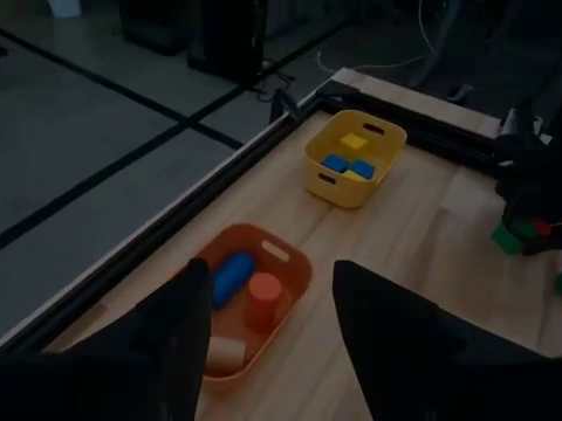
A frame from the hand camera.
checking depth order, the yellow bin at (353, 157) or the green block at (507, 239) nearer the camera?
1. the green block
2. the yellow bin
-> 1
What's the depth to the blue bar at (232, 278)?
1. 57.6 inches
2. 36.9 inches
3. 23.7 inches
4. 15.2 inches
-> 4
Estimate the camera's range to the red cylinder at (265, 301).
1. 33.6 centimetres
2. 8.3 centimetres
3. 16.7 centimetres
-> 1
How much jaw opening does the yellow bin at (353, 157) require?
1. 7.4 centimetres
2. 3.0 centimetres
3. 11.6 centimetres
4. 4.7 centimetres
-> 3
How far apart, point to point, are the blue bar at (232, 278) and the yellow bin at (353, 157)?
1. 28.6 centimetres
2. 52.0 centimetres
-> 1
